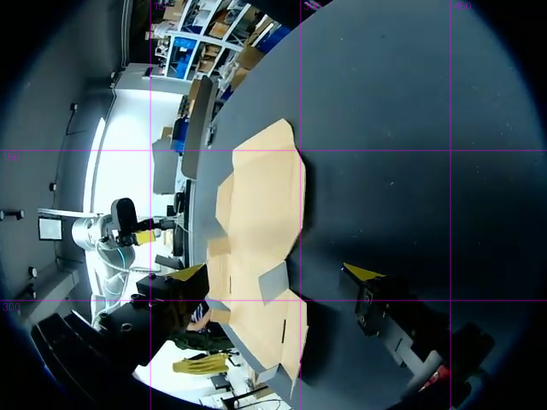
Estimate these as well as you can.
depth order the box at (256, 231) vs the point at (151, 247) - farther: the point at (151, 247)
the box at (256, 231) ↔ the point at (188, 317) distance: 0.197 m
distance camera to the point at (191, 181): 1.373 m
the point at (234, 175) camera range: 0.360 m
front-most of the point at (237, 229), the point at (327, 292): the point at (327, 292)
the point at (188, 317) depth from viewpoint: 0.070 m
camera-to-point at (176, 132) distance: 1.852 m
